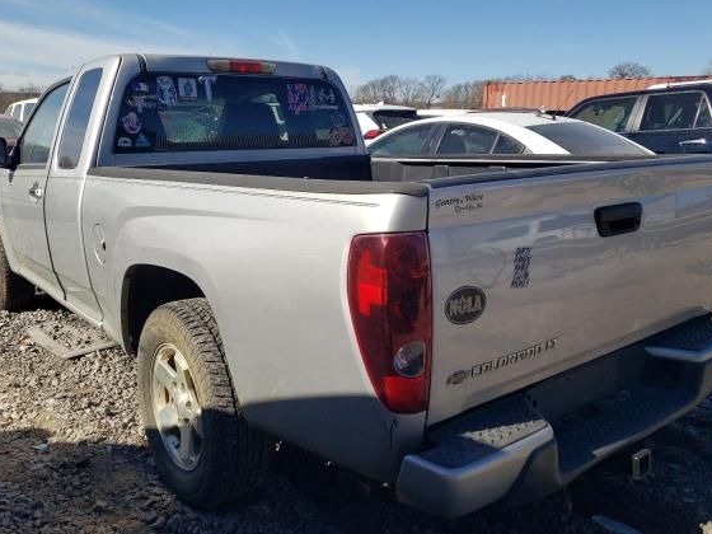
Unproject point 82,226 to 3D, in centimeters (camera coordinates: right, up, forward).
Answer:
(-142, 21, 323)

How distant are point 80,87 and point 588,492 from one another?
3.46 meters

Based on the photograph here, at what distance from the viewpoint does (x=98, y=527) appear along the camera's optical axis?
2.57 meters

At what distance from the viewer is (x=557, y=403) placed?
7.46 feet

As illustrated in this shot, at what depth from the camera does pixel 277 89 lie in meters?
3.96

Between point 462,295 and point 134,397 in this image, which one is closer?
point 462,295

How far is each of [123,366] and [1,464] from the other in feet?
3.75

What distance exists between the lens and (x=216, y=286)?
226 cm

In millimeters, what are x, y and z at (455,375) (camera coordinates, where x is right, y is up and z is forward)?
(300, -327, 1878)

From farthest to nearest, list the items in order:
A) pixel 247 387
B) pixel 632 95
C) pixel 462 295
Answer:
pixel 632 95 > pixel 247 387 > pixel 462 295

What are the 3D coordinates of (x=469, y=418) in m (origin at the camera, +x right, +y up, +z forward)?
(0.36, -0.48, 1.96)

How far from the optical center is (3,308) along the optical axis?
17.2 feet

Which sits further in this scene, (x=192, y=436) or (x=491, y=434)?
(x=192, y=436)

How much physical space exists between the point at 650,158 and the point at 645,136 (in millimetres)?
6225

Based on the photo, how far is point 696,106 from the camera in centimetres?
773

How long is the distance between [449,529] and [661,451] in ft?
4.34

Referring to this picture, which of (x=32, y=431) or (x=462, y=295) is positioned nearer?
(x=462, y=295)

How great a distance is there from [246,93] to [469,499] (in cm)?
286

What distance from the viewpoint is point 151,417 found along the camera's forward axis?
2.89 meters

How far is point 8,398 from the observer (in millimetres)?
3688

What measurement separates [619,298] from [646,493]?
109 centimetres

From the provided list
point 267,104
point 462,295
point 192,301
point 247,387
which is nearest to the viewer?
point 462,295

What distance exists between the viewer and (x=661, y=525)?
261 centimetres
